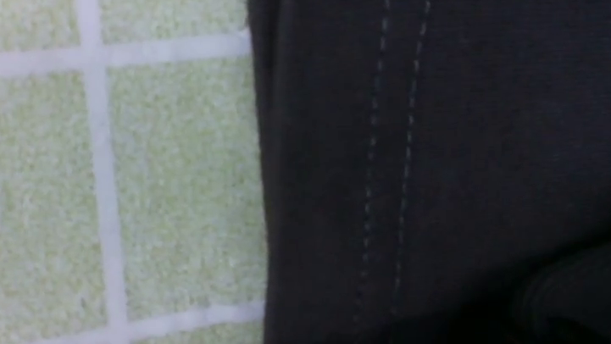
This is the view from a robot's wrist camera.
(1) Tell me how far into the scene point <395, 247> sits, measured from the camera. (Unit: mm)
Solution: 112 millimeters.
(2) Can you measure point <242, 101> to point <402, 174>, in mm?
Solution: 25 millimeters.
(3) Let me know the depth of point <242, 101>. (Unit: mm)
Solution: 103 millimeters.
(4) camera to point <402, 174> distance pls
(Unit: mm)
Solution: 110 millimeters.
